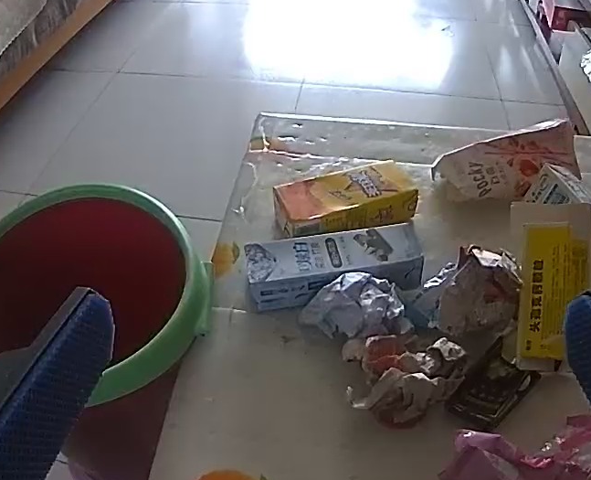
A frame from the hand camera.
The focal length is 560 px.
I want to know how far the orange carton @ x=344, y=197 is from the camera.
529 millimetres
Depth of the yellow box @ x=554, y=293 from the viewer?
398 millimetres
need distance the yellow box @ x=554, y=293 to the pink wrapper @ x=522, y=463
138 millimetres
